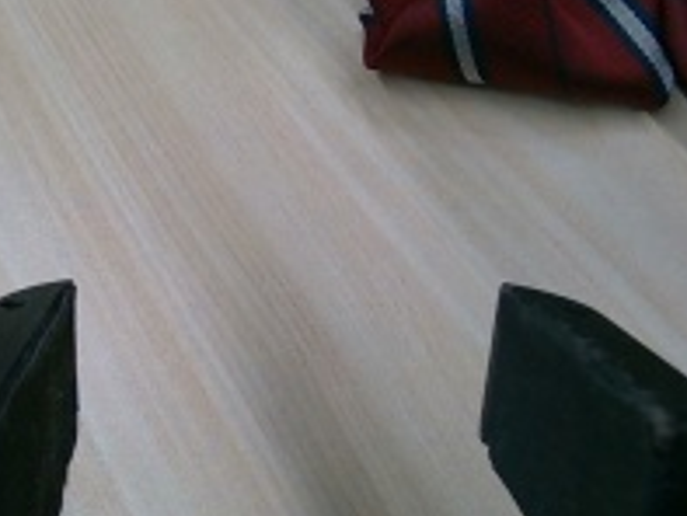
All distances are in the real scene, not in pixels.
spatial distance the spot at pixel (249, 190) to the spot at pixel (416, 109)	45mm
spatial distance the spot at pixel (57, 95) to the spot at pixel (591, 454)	160mm
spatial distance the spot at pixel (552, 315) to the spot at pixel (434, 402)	75mm
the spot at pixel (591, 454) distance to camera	86mm
